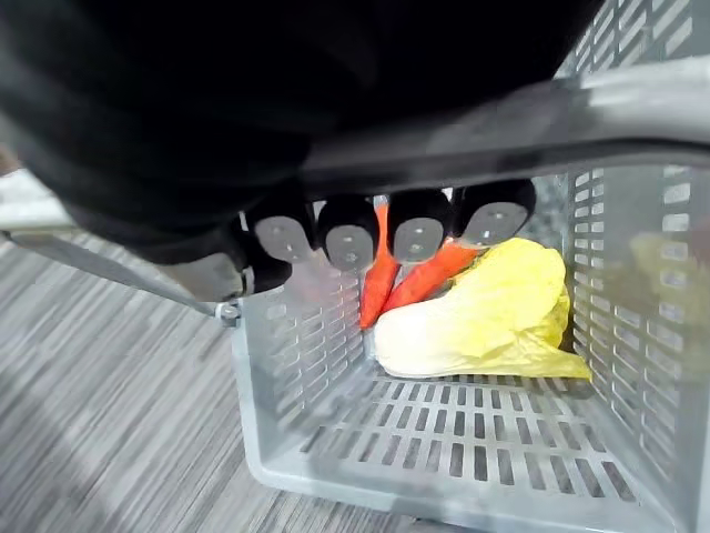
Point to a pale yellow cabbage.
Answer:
(488, 322)

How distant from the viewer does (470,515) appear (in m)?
0.192

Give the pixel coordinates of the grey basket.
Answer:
(477, 450)

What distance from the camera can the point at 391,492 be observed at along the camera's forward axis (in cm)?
22.1

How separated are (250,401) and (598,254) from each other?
0.274m

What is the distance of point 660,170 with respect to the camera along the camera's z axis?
16.0cm

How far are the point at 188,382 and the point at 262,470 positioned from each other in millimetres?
507

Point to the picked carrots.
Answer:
(383, 283)

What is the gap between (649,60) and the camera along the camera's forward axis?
158 mm

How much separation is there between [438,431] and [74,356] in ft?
2.889

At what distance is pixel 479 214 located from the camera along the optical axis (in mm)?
83

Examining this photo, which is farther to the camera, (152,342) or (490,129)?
(152,342)

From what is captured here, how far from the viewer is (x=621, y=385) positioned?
0.743 feet

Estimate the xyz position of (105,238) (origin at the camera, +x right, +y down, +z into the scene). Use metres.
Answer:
(-0.050, -0.008, 0.070)

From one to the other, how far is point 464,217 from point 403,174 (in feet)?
0.079

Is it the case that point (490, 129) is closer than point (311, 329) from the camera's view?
Yes

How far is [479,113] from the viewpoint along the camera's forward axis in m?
0.060

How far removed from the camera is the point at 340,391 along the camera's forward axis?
31.6 cm

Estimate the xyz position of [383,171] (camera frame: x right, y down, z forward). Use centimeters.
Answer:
(0.7, -2.2, 7.1)

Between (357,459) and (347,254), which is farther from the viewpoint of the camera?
(357,459)
